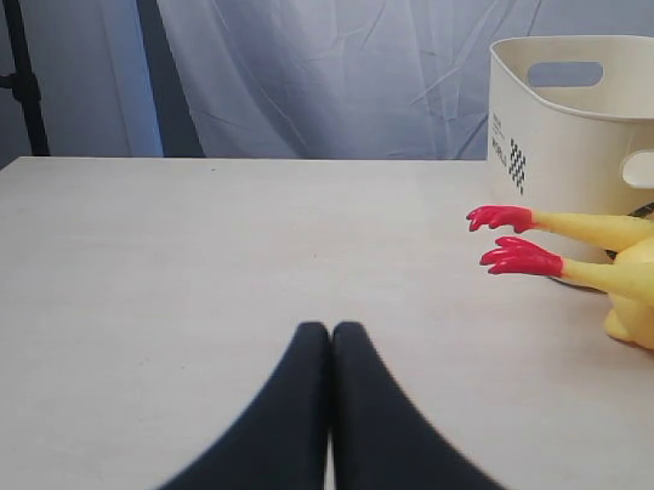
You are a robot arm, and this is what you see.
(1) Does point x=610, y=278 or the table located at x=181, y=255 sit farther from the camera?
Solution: the table located at x=181, y=255
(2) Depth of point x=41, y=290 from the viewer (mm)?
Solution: 485 mm
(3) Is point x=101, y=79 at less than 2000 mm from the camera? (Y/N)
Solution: Y
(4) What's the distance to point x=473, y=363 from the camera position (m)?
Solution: 0.404 m
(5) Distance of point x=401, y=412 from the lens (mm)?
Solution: 85 mm
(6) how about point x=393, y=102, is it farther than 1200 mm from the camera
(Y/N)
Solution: N
